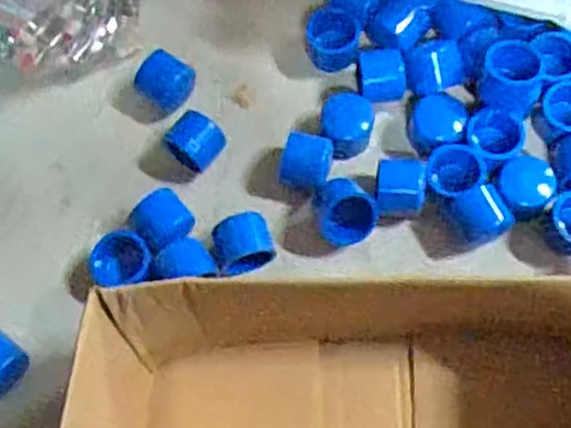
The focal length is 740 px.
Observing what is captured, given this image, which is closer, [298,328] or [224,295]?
[224,295]

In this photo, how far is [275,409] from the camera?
481 millimetres

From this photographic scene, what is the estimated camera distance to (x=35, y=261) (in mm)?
545

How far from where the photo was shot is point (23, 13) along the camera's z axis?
1.604 ft

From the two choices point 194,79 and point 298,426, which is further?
point 194,79

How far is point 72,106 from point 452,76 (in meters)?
0.278

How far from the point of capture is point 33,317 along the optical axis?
543mm

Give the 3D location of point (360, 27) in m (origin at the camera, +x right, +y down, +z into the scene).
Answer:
(0.054, -0.136, 0.541)

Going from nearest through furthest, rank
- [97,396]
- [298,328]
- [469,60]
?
[97,396] < [298,328] < [469,60]

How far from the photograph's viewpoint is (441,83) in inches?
20.50

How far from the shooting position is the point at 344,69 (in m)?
0.547

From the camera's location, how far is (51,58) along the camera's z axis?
1.694 feet

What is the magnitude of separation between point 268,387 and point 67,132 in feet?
0.793

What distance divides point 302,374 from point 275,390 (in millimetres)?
20

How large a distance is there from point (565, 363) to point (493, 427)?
59mm

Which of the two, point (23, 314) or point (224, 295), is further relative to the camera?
point (23, 314)

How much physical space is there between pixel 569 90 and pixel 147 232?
0.300 m

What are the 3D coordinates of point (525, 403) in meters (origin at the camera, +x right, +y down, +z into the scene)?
(0.147, 0.116, 0.457)

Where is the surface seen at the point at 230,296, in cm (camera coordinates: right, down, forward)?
(-3.1, 4.7, 41.9)

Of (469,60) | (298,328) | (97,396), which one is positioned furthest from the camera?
(469,60)

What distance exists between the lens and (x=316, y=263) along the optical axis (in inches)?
20.00

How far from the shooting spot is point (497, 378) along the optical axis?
46.4cm

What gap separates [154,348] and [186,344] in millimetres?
23
